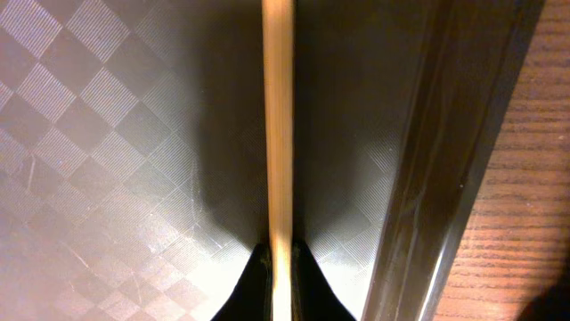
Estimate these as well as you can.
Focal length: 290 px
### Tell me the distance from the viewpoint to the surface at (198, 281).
The camera is separated from the surface at (198, 281) by 4.1 inches.

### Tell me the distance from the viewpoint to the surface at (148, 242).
The camera is separated from the surface at (148, 242) by 3.9 inches.

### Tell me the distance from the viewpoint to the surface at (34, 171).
The camera is separated from the surface at (34, 171) by 3.6 inches.

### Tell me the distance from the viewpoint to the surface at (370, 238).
The camera is separated from the surface at (370, 238) by 3.7 inches.

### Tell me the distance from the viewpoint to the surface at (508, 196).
The camera is separated from the surface at (508, 196) by 3.6 inches.

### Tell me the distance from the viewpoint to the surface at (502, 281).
The camera is separated from the surface at (502, 281) by 4.0 inches.

